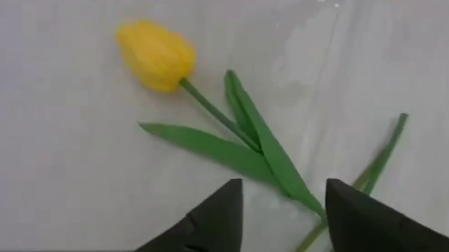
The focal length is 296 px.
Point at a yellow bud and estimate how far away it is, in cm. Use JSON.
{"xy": [154, 56], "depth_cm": 16.8}
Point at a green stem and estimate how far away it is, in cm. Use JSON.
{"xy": [308, 240], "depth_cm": 18.5}
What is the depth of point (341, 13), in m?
0.221
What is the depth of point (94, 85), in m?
0.185
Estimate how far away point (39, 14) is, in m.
0.187
